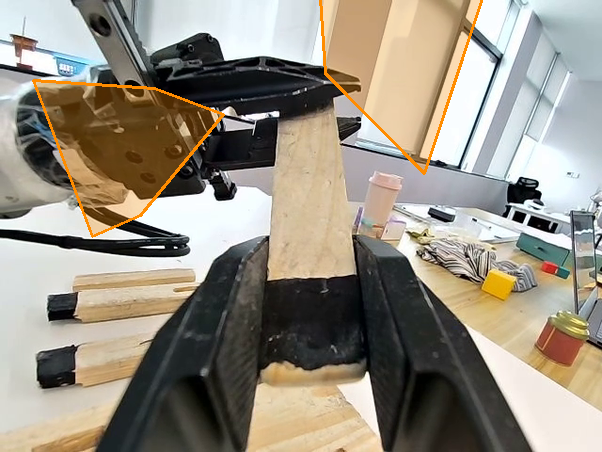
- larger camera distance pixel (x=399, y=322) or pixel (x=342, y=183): pixel (x=342, y=183)
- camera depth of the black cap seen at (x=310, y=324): 8.1 centimeters
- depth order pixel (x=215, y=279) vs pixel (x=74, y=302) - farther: pixel (x=74, y=302)
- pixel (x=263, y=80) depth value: 13.7 centimeters
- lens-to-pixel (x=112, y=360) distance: 23.4 centimeters
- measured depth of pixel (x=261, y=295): 8.4 centimeters
